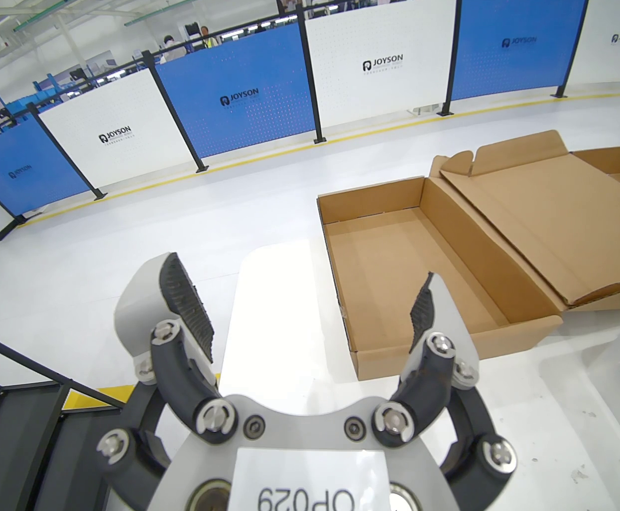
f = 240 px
the depth at the point at x=491, y=320? Round it. Reply in plain English.
About 0.3 metres.
distance from the point at x=193, y=8 to the point at x=53, y=79? Round it. Reply in plain English.
My estimate is 2.2 metres.
is the point at x=213, y=85 closer than 1 metre to the camera
True or false?
false
depth of the point at x=364, y=122
Round it. Reply in plain English.
Close to 2.8 metres.
What's the range from the camera to the point at x=193, y=8? Round it. Reply in plain English.
3.0 metres, roughly.
distance camera the point at x=53, y=79
Round it. Reply in plain English.
The point at x=53, y=79 sits about 2.9 metres away.
